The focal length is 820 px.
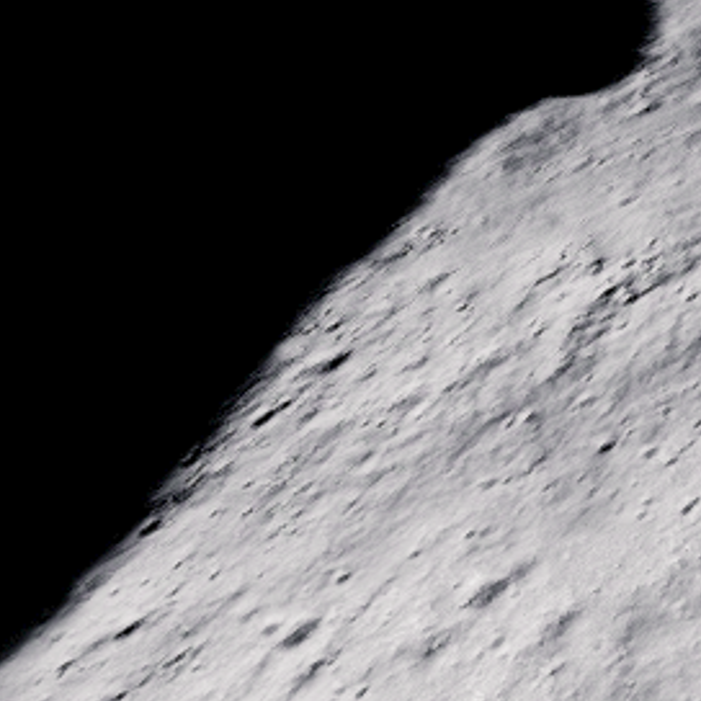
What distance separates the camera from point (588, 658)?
10.7 metres

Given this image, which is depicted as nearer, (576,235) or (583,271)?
(583,271)

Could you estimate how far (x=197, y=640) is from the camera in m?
14.8

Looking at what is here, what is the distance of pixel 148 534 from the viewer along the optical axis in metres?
18.3

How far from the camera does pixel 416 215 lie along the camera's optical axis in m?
26.9

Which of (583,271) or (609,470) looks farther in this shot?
(583,271)

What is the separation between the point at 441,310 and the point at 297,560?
330 inches

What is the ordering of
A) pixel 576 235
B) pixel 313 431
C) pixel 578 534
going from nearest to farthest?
pixel 578 534, pixel 313 431, pixel 576 235

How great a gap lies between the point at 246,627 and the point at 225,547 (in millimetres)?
2607

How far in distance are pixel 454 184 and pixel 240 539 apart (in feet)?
50.7

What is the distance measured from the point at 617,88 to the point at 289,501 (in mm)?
21107

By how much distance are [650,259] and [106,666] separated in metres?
14.7

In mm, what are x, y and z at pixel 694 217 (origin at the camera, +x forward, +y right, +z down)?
(20278, 8469, -3162)

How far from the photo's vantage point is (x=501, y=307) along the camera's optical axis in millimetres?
20303

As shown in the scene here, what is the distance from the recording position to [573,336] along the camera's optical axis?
1796cm

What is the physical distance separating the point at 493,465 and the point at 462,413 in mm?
2073

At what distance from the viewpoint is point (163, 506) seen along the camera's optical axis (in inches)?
747

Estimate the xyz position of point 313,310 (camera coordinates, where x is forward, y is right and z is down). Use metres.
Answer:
(24.06, -0.98, -1.00)

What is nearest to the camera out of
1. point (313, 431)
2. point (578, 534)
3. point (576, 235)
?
point (578, 534)

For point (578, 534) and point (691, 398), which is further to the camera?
point (691, 398)

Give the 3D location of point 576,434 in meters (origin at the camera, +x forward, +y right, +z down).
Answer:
(15.10, 4.25, 1.60)

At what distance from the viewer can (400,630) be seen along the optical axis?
42.0 ft

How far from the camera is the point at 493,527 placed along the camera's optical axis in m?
13.9
